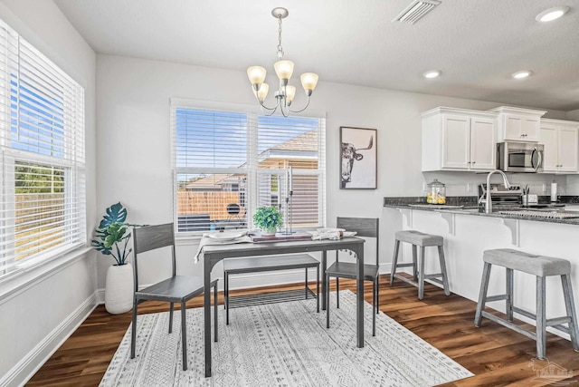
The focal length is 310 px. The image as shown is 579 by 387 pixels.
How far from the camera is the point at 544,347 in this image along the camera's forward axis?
2.15 metres

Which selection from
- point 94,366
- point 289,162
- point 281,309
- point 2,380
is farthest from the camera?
point 289,162

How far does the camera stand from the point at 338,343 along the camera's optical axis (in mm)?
2338

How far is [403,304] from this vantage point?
3.16 m

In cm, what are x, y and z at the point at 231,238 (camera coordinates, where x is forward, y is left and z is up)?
(228, 43, -33)

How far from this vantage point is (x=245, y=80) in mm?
3664

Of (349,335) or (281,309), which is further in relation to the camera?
(281,309)

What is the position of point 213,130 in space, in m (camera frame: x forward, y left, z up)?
(3.58, 0.86, 0.72)

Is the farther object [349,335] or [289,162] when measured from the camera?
[289,162]

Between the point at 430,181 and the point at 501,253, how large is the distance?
2.19m

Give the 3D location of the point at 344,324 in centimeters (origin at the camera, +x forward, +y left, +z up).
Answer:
(266, -47, -111)

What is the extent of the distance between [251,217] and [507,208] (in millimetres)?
3185

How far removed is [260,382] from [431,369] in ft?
3.59

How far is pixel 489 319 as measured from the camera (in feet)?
8.79

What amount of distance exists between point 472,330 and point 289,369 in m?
1.59

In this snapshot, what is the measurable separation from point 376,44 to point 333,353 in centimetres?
270

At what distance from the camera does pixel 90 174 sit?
3.05 meters

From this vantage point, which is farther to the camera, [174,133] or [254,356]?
[174,133]

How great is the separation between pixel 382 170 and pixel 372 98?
98 cm

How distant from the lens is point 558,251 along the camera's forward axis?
2441mm

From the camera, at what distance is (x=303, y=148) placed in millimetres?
3934

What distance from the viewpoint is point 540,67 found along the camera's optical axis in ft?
11.5

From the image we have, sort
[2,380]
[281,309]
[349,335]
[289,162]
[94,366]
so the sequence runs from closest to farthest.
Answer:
[2,380]
[94,366]
[349,335]
[281,309]
[289,162]
